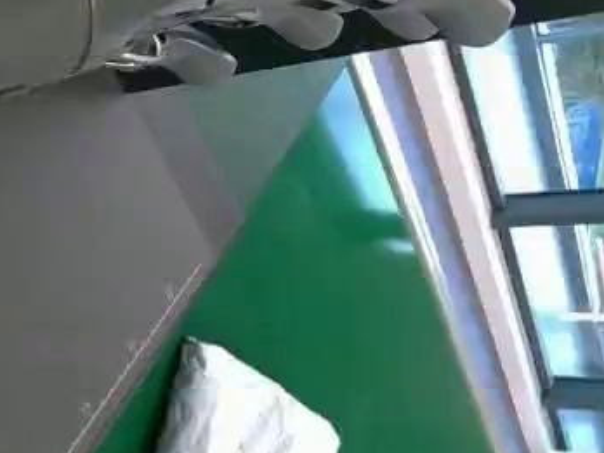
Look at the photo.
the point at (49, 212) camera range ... 0.418 m.
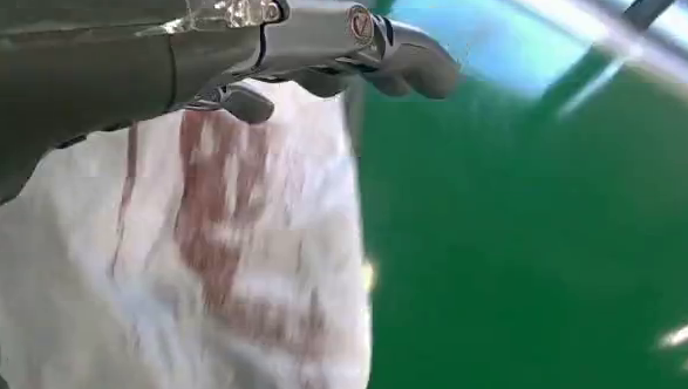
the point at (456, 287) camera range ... 0.313 m.
